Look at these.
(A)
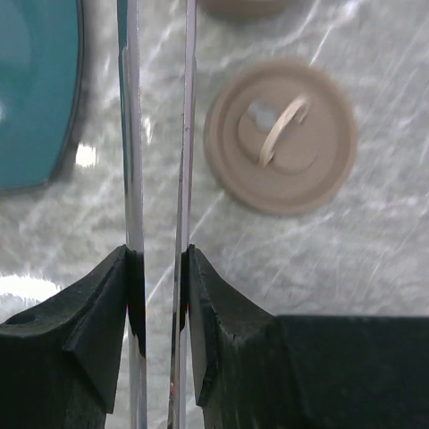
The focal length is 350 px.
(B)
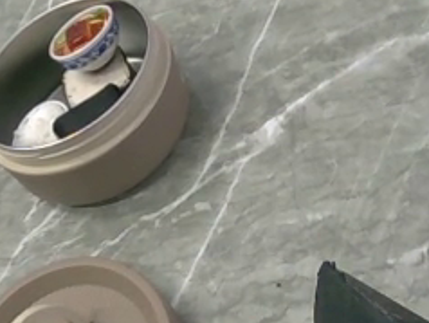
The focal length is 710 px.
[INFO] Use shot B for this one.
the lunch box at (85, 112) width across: 10.8cm.
